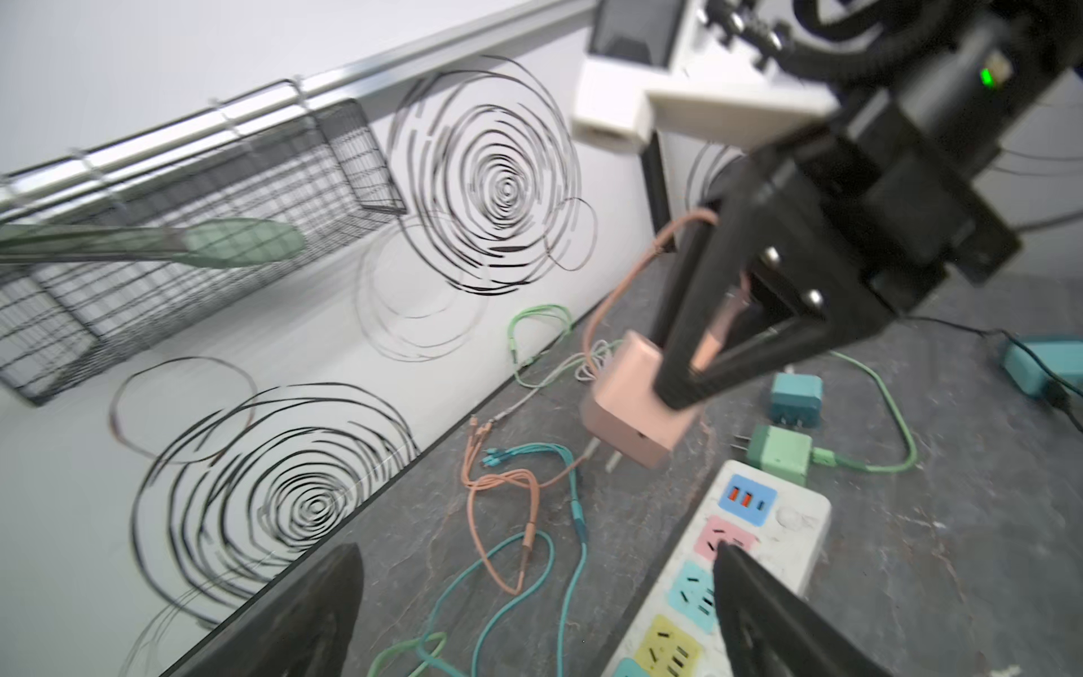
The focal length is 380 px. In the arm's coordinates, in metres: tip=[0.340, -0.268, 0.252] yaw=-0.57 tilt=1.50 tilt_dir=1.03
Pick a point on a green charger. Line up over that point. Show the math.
Green charger: at (779, 455)
Where the gripper would land: below the image
Gap right in the image ≈ 0.151 m
Gap up in the image ≈ 0.181 m
Image right, in the arm's axes = (cos(yaw), sin(yaw)) = (cos(-0.57), sin(-0.57)) = (0.842, -0.540)
Image up, in the arm's axes = (-sin(yaw), cos(yaw)) = (0.540, 0.842)
Move = gap right × image right + gap up × image up = 0.151 × (0.842, -0.540) + 0.181 × (0.540, 0.842) = (0.225, 0.071) m
Goal = tip + move = (0.340, -0.268) + (0.225, 0.071) = (0.565, -0.197) m
Length of the move = √(0.225² + 0.071²) = 0.236 m
Already lined up (within 0.02 m)? 0.236 ≥ 0.02, so no
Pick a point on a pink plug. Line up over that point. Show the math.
Pink plug: at (630, 404)
Where the gripper would land: below the image
Gap right in the image ≈ 0.035 m
Gap up in the image ≈ 0.073 m
Image right, in the arm's axes = (cos(yaw), sin(yaw)) = (cos(-0.57), sin(-0.57)) = (0.842, -0.540)
Image up, in the arm's axes = (-sin(yaw), cos(yaw)) = (0.540, 0.842)
Move = gap right × image right + gap up × image up = 0.035 × (0.842, -0.540) + 0.073 × (0.540, 0.842) = (0.069, 0.043) m
Goal = tip + move = (0.340, -0.268) + (0.069, 0.043) = (0.409, -0.225) m
Length of the move = √(0.069² + 0.043²) = 0.081 m
Already lined up (within 0.02 m)? 0.081 ≥ 0.02, so no
